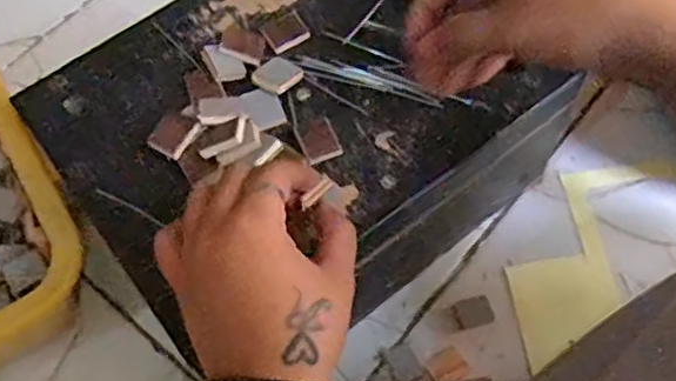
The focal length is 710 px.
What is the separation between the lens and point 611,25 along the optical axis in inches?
11.04

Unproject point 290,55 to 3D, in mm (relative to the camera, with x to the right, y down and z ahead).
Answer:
(-28, -81, 423)

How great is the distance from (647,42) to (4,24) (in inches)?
21.42

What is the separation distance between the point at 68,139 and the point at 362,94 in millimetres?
173

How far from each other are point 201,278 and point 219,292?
1.3 cm

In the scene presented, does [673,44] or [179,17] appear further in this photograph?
[179,17]

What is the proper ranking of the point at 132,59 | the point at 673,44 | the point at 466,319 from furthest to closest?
the point at 466,319 → the point at 132,59 → the point at 673,44

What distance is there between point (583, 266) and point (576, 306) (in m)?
0.03

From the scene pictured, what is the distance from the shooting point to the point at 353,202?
0.38 meters

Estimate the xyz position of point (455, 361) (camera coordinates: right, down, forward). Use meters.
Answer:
(0.079, 0.115, 0.474)

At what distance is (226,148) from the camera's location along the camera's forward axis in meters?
0.38

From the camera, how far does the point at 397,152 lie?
397 millimetres

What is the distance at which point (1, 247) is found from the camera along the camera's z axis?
0.46 meters

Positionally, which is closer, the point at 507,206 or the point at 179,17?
the point at 179,17

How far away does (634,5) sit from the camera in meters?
0.27

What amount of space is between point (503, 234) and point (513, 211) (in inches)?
0.77

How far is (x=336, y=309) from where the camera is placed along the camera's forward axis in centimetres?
30.6

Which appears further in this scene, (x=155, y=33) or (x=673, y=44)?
(x=155, y=33)

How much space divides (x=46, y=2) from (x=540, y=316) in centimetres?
49.6

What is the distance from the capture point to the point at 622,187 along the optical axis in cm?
52.1

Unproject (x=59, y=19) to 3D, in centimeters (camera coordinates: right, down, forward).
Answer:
(-24.6, -15.1, 62.3)

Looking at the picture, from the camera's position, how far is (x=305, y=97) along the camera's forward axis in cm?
41.2

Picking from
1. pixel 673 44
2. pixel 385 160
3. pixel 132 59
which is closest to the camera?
pixel 673 44
